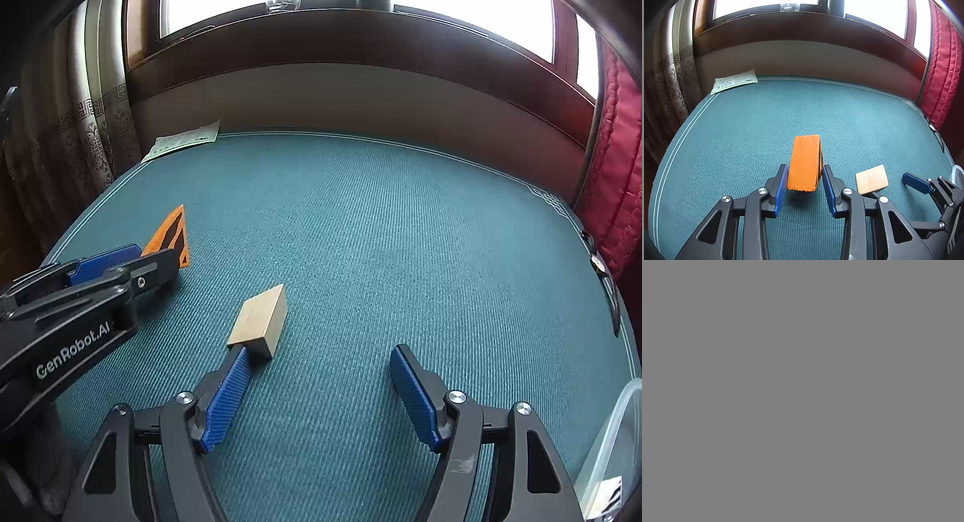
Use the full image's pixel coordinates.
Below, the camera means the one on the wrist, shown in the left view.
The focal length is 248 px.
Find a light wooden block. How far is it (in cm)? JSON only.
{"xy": [261, 318], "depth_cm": 11.5}
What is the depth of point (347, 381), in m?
0.12
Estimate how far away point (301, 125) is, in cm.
38.6
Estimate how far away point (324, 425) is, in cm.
10.3
